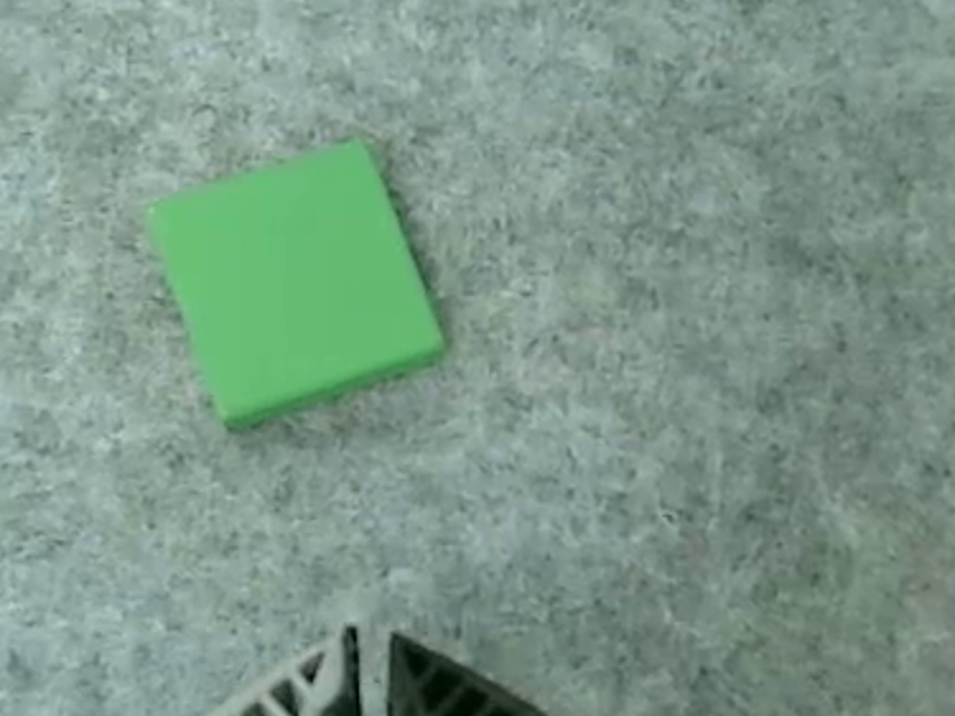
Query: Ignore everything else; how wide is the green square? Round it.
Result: Best guess: 0.04 metres.
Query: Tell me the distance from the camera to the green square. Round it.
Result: The depth is 0.17 metres.
